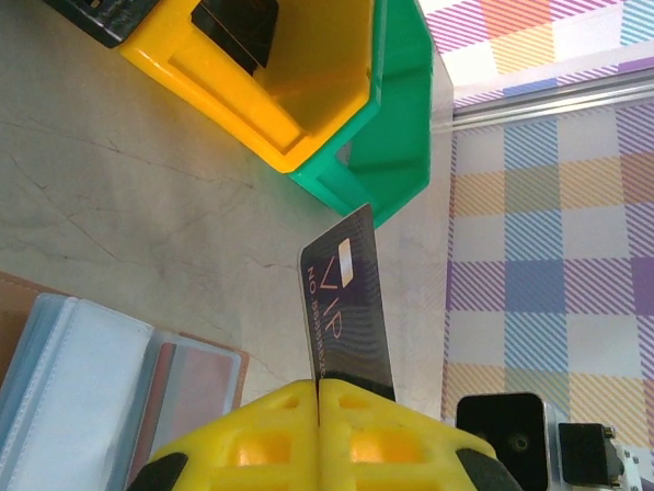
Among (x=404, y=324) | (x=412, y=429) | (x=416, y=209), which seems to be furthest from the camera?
(x=416, y=209)

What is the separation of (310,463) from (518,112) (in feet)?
2.851

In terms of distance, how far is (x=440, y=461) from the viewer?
61mm

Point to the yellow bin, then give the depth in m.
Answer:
[299,99], 0.267 m

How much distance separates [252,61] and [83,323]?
19.7 cm

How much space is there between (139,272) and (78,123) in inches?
2.80

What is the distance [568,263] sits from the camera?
0.696 m

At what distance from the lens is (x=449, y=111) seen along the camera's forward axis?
77.0 cm

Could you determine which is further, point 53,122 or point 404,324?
point 404,324

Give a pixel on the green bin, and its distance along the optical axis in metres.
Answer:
(403, 132), 0.369 metres

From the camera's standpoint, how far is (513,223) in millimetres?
761

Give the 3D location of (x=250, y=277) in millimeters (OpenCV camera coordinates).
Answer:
(-49, 21, 274)

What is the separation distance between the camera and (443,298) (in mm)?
664

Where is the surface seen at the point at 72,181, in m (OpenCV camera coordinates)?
(-0.107, -0.027, 0.176)

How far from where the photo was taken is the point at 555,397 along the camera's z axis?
0.640 meters

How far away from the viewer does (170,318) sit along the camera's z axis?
0.217 meters

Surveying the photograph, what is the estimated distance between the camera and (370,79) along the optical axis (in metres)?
0.254

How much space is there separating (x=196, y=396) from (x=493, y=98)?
0.800 m
